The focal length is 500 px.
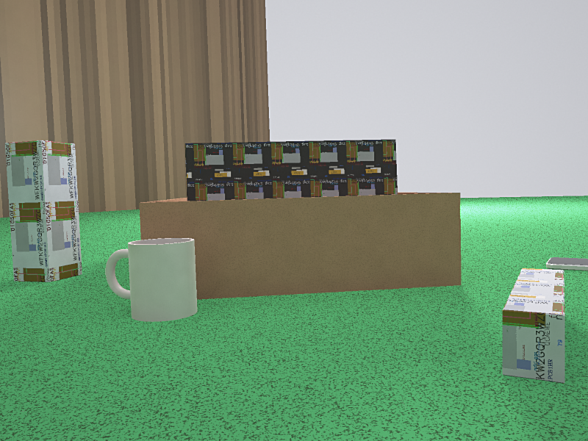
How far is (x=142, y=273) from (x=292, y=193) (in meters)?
0.27

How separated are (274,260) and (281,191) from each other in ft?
0.42

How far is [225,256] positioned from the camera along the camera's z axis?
23.99 inches

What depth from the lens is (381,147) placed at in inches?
28.42

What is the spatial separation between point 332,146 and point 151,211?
272 millimetres

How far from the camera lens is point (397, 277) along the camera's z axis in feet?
2.09

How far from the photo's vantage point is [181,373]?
0.36 m

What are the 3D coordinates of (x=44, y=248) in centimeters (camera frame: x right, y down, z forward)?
(-38.1, 4.2, 76.2)

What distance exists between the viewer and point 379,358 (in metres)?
0.38

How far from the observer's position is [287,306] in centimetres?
55.6

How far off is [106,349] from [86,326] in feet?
0.30

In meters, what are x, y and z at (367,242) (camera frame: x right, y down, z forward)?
(0.093, 0.027, 0.629)

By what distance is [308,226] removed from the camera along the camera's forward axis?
0.62 m

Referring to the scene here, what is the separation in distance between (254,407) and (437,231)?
1.343 feet

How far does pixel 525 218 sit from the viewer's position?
5.982ft

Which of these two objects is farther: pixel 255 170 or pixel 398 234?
pixel 255 170

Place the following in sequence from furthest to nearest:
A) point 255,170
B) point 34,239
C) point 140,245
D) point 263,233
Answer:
point 34,239, point 255,170, point 263,233, point 140,245

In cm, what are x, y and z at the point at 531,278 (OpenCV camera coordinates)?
(21.1, 5.1, 44.3)

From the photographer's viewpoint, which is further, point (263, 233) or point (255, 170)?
point (255, 170)

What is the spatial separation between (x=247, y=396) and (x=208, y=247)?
0.31 meters

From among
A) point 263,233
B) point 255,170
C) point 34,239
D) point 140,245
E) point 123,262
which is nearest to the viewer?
point 140,245

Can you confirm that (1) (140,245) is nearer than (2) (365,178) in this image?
Yes

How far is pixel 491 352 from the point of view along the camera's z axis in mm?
385
